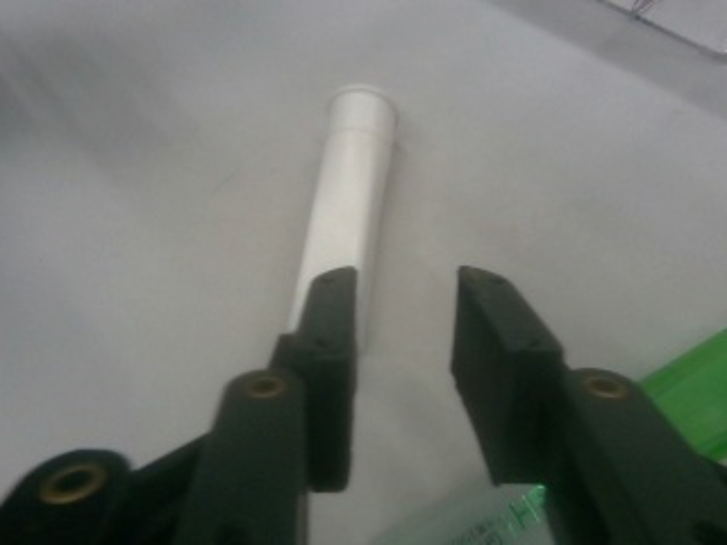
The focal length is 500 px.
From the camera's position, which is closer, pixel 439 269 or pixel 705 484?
pixel 705 484

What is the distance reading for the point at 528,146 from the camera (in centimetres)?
17.9

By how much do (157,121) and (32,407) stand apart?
0.407ft

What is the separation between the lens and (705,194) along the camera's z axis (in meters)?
0.160

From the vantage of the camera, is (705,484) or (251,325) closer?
(705,484)

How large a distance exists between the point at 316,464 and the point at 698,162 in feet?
0.540

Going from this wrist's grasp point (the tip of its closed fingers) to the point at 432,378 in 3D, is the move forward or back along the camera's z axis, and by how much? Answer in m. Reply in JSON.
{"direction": "forward", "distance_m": 0.033}

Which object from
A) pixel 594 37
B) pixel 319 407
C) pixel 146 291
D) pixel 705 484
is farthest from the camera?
pixel 594 37

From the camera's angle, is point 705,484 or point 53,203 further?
point 53,203

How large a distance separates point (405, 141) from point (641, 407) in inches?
5.63

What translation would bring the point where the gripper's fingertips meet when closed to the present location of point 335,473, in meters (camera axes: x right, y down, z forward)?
(-0.013, 0.025, -0.035)

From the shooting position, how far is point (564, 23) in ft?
0.672

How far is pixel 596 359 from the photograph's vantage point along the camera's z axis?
14.1 centimetres

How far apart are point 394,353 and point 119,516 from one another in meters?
0.103

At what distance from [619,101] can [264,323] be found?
15.2 cm

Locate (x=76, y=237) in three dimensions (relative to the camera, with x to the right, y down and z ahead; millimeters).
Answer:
(-112, -14, 191)

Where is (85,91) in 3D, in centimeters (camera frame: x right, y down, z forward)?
(-13.1, -8.5, 23.1)

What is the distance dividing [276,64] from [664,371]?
0.190 metres

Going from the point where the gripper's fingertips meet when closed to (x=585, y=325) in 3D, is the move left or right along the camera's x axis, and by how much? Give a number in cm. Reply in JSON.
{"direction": "right", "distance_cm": 5.7}

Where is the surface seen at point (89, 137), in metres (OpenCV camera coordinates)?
(-0.120, -0.059, 0.216)

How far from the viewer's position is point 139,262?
181 mm

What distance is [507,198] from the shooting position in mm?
170

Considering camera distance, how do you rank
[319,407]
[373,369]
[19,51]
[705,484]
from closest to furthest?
[705,484], [319,407], [373,369], [19,51]

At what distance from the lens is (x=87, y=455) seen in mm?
61

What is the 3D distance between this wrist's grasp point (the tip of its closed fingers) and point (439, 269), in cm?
5.2

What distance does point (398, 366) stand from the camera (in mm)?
149

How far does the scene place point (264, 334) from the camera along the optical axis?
0.524 feet
